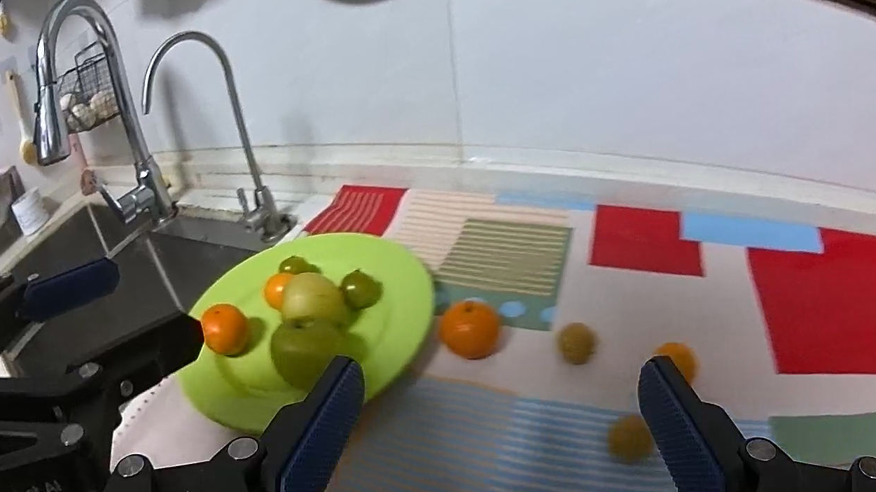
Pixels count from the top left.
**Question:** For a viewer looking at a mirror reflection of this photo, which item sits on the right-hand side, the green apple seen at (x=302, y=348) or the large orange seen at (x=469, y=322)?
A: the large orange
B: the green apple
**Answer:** B

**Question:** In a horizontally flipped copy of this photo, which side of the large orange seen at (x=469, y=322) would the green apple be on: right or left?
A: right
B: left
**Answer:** A

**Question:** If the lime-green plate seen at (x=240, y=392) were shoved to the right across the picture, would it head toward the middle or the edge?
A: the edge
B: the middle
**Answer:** B

